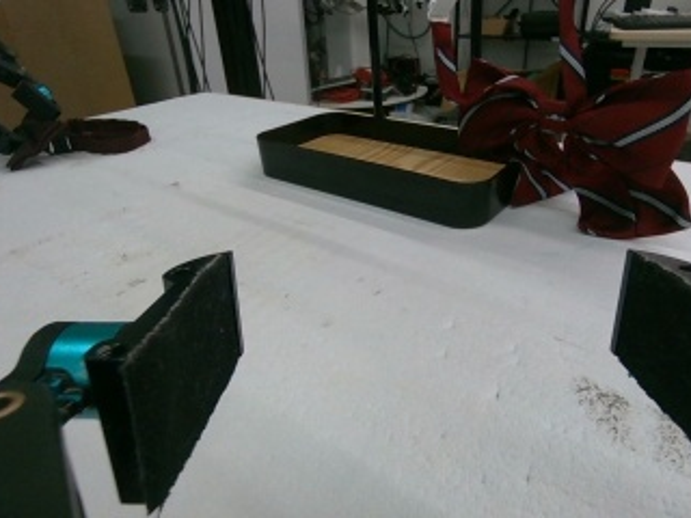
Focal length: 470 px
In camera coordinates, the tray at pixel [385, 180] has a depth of 30 cm.
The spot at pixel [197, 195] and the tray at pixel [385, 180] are 15 cm apart.
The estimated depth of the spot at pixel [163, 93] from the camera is 223 cm.
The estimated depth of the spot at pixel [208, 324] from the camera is 9 cm.
